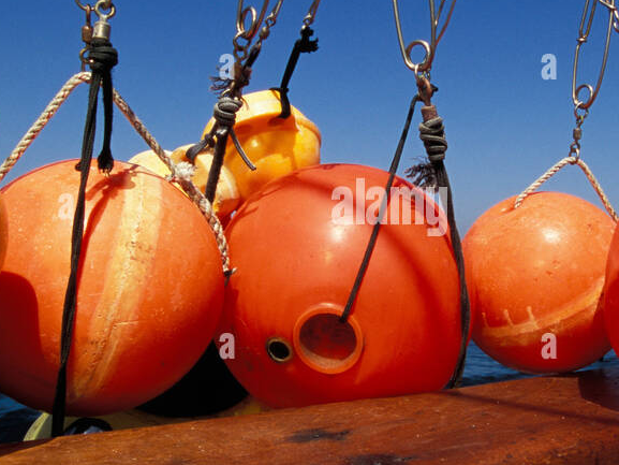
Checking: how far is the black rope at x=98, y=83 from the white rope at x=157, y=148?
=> 119 millimetres.
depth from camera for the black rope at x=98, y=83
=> 939 millimetres.
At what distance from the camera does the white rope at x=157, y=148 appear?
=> 1037 millimetres.
